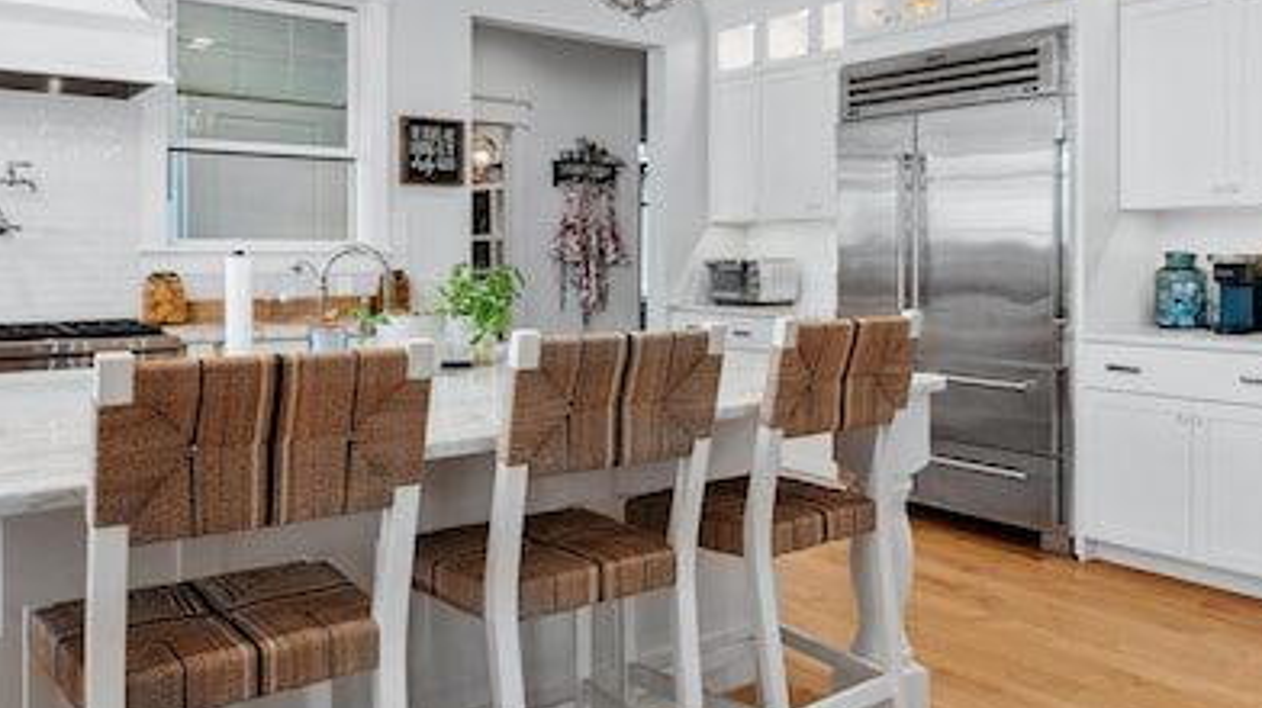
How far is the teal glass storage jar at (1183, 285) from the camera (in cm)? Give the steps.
Opposite edges: (1180, 250), (1180, 330)
Actual size ~ 31.8 cm
Size in the image = 330 - 250 = 80 px
Focal length ~ 1100 px
Distance = focal length * actual size / size in the image = 1100 * 31.8 / 80 = 437.2 cm
